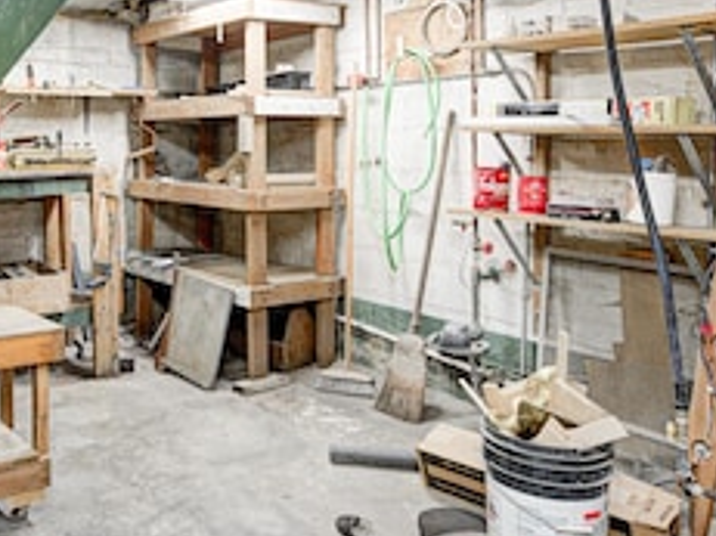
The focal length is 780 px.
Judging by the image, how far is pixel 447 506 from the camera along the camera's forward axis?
3120 millimetres

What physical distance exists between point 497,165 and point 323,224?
3.66 feet

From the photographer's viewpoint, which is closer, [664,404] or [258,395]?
[664,404]

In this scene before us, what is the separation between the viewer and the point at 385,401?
4026 mm

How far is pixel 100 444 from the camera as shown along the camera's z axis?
3.33 m

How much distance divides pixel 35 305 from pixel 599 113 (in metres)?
2.85

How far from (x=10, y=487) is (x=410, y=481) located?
1.52m

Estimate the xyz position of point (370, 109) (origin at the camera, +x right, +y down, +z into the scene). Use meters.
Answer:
(0.02, -0.88, 4.39)

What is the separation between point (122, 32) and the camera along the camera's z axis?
16.3 ft

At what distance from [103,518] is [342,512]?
2.76ft

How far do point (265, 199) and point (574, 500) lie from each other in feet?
7.34

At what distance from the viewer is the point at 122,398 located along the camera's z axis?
3.95 m

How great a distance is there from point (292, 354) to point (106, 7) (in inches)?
101

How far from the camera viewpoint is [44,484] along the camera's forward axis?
2.60 metres

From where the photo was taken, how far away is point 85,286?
168 inches

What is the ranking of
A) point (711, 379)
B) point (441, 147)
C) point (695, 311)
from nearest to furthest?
1. point (711, 379)
2. point (695, 311)
3. point (441, 147)

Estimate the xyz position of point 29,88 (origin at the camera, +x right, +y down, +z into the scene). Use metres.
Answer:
(-1.97, -1.06, 4.27)

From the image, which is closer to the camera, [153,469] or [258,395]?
[153,469]

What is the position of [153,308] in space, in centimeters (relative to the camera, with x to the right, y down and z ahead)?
(-136, 26, 500)

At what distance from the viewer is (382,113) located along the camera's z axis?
4.24 metres

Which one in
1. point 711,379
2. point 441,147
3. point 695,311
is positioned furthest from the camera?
point 441,147

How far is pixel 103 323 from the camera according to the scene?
4.24 m

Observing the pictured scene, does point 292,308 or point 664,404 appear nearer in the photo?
point 664,404
